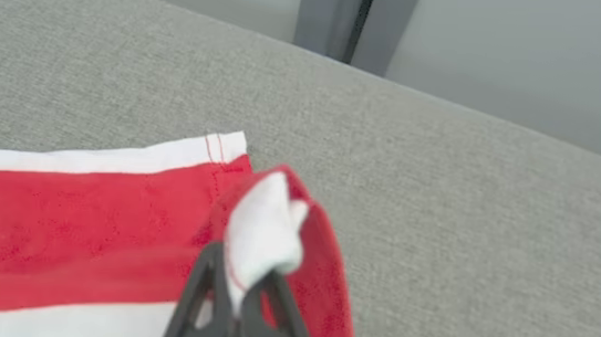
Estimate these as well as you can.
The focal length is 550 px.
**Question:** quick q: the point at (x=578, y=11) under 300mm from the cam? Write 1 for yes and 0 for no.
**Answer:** 0

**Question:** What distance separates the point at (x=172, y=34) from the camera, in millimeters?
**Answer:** 293mm

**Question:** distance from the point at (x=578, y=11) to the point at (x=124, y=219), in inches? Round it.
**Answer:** 17in

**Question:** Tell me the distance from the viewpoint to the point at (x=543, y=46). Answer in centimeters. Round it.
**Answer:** 53cm

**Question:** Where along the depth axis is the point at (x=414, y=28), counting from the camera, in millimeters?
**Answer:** 563mm

